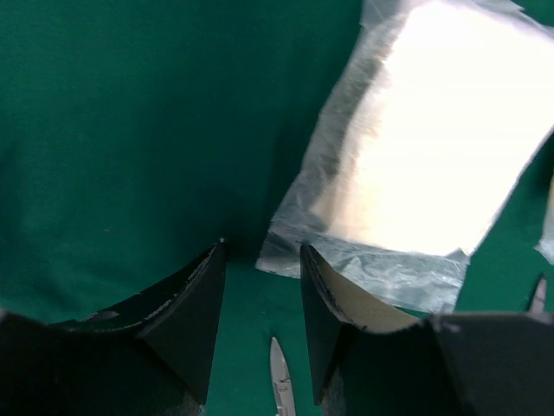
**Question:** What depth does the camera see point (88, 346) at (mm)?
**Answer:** 44

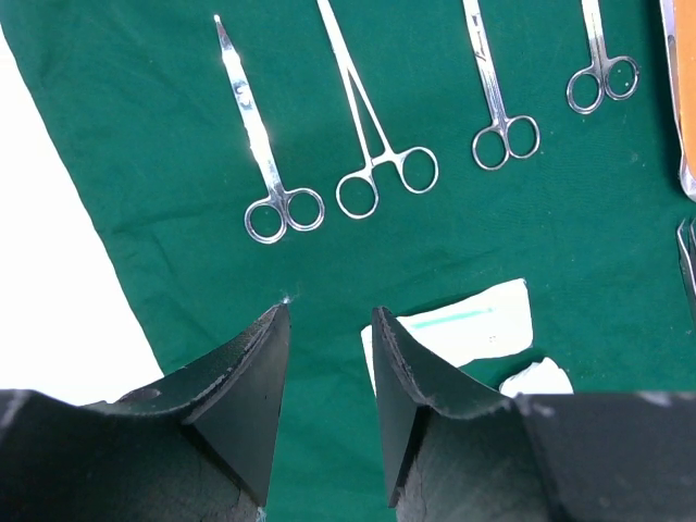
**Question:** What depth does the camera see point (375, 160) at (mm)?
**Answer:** 281

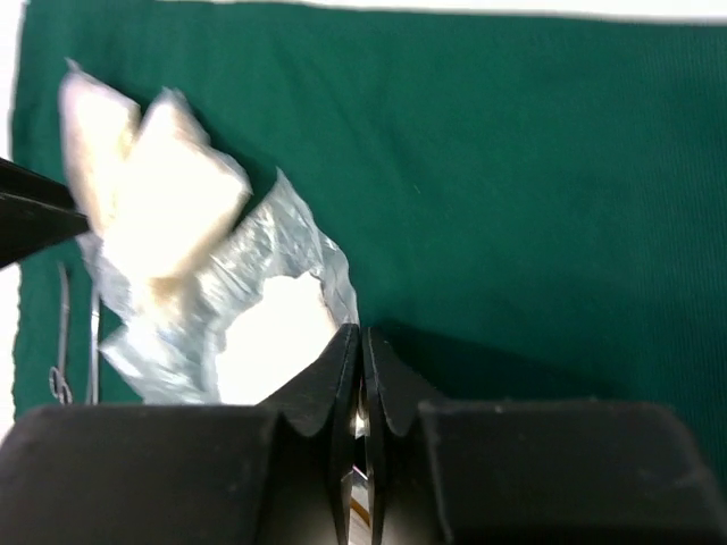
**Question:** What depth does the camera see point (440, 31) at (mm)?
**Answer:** 134

